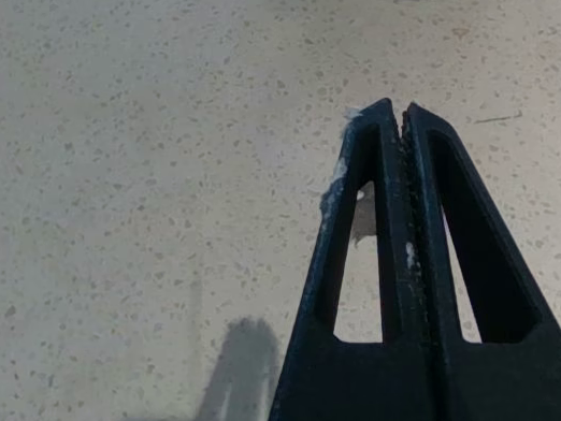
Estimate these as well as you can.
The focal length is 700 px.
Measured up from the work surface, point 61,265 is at 0 cm.
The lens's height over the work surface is 31 cm.
